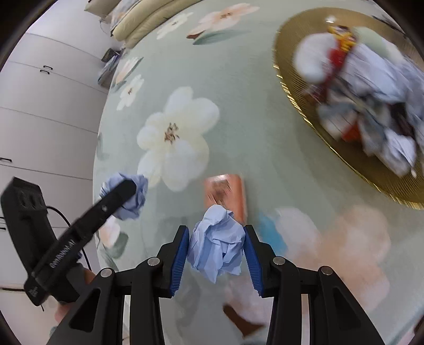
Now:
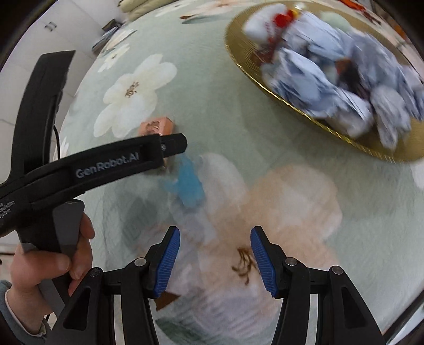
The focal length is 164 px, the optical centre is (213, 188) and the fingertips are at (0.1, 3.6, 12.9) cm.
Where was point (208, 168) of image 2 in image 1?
[285, 220]
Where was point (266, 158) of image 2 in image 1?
[333, 205]
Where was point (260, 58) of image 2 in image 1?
[315, 98]
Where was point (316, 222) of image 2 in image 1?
[372, 251]
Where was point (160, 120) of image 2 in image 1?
[229, 179]
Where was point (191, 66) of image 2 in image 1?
[233, 102]
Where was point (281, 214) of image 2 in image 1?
[346, 250]
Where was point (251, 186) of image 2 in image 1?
[324, 231]
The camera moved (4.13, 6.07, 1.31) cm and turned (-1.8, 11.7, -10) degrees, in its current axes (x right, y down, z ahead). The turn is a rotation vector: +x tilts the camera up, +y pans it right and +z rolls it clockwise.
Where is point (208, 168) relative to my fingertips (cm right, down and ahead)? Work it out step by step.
Match in image 1: (285, 220)
Lens distortion: too large to triangulate
Depth ≈ 16.3 cm
Right of the camera = (x - centre x) * depth / focal length = (208 - 213) * 16.3 / 164 = -0.5 cm
Down from the camera = (y - centre y) * depth / focal length = (168 - 188) * 16.3 / 164 = -2.0 cm
From the fingertips = (right, down, depth) - fingertips = (-0.5, -2.0, 16.3) - (0.1, 3.6, 12.9) = (-0.6, -5.6, 3.4) cm
Would the fingertips close on that exact spot? no
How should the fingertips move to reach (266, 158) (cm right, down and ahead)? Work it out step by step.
Match in image 1: (333, 205)
Lens distortion: too large to triangulate
Depth ≈ 14.8 cm
Right of the camera ≈ 5.0 cm
Down from the camera ≈ -2.8 cm
From the fingertips = (right, down, depth) - fingertips = (5.0, -2.8, 14.8) - (0.1, 3.6, 12.9) = (4.9, -6.4, 1.9) cm
Would the fingertips close on that exact spot? no
